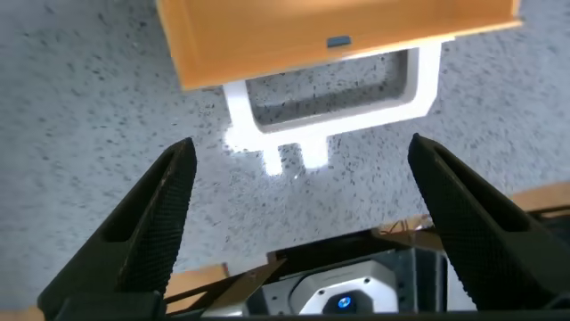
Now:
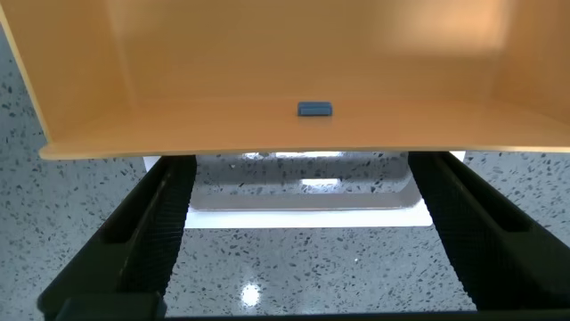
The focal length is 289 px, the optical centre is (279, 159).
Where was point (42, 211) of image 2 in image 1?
[128, 160]
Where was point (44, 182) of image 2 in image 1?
[128, 133]
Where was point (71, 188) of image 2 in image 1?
[151, 134]
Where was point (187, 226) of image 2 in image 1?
[247, 147]
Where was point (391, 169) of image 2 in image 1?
[392, 69]
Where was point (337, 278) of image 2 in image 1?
[366, 172]
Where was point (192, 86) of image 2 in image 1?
[240, 26]
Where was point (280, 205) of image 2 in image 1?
[314, 116]
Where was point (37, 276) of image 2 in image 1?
hidden
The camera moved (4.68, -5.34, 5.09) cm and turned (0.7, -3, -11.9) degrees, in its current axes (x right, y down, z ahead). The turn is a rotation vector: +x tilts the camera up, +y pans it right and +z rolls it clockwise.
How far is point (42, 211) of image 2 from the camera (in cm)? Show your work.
Match in image 1: (128, 160)
Lens distortion: small
Without the rotation = (128, 160) rotated by (-0.7, 3, 11.9) degrees = (149, 135)
Shift in x = 149 - 42 = 107 px
Pixels from centre = 149 - 279 = -130 px
Depth = (focal length * move right - pixels from centre * move ahead) / shift = (289 * 4.68 - (-130) * 5.09) / 107 = (1352.52 - (-661.7)) / 107 = 2014.22 / 107 = 18.8 cm
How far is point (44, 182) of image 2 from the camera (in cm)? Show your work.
Match in image 1: (128, 133)
Lens distortion: small
Without the rotation = (128, 133) rotated by (-0.7, 3, 11.9) degrees = (155, 109)
Shift in x = 155 - 44 = 111 px
Pixels from centre = 155 - 279 = -124 px
Depth = (focal length * move right - pixels from centre * move ahead) / shift = (289 * 4.68 - (-124) * 5.09) / 111 = (1352.52 - (-631.16)) / 111 = 1983.68 / 111 = 17.9 cm
